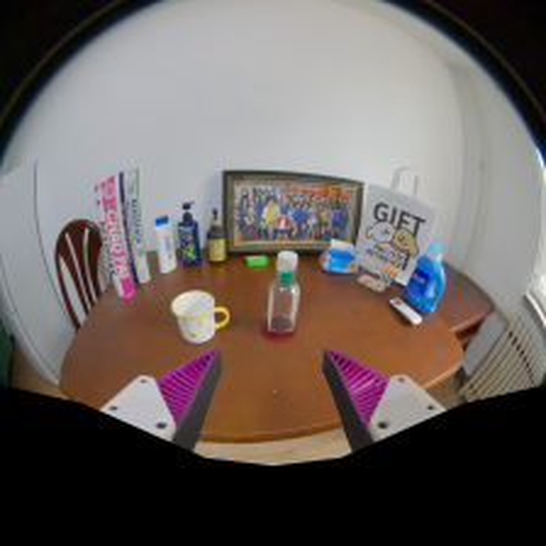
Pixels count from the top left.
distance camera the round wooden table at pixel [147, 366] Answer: around 0.366 m
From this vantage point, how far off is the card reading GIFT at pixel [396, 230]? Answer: around 0.694 m
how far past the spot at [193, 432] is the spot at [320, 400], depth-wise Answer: around 0.272 m
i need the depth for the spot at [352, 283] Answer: around 0.723 m
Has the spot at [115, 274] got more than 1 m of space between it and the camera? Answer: no
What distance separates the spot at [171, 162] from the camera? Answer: around 0.703 m
